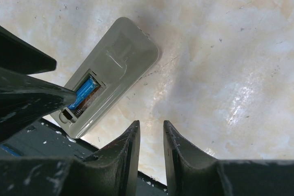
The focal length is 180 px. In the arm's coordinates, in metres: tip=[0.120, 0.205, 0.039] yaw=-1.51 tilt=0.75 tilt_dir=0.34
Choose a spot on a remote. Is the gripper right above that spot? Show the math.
Remote: pixel (114, 69)
Where the gripper would land: (159, 115)
Gap right in the picture ≈ -0.037 m
Gap up in the picture ≈ 0.044 m
Picture right, in the arm's axes = (cos(yaw), sin(yaw)) = (cos(-1.51), sin(-1.51)) = (0.061, -0.998)
Picture up, in the arm's axes = (-sin(yaw), cos(yaw)) = (0.998, 0.061)
Move = gap right × picture right + gap up × picture up = -0.037 × (0.061, -0.998) + 0.044 × (0.998, 0.061) = (0.042, 0.040) m
New position = tip + move = (0.120, 0.205) + (0.042, 0.040) = (0.162, 0.245) m
Length of the move = √(0.042² + 0.040²) = 0.058 m
Lined up (within 0.02 m)? 0.058 ≥ 0.02, so no
